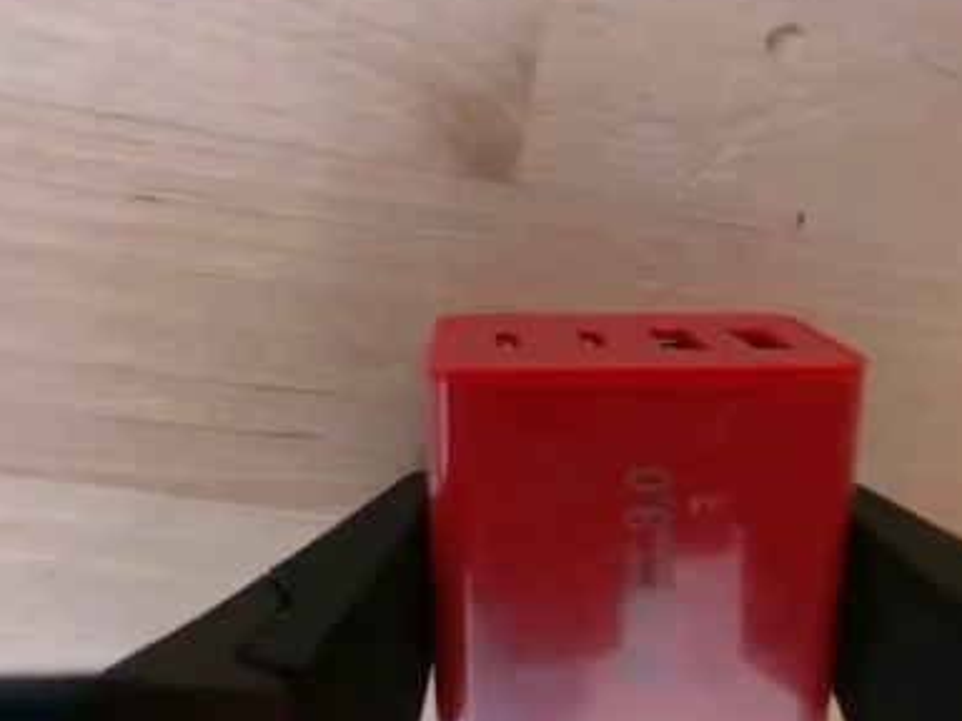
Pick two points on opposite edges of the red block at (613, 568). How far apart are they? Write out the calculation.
Physical size ~ 4.1 cm
Edges: (434, 568), (840, 568)
Apparent size = 840 - 434 = 406 px
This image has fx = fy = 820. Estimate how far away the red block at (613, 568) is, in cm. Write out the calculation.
Distance = focal length * physical size / apparent size = 820 * 4.1 / 406 = 8.3 cm
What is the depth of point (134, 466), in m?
0.088
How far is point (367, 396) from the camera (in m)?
0.092
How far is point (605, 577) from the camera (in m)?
0.081
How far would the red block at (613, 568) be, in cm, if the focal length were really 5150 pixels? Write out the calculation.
Distance = focal length * physical size / apparent size = 5150 * 4.1 / 406 = 52.0 cm
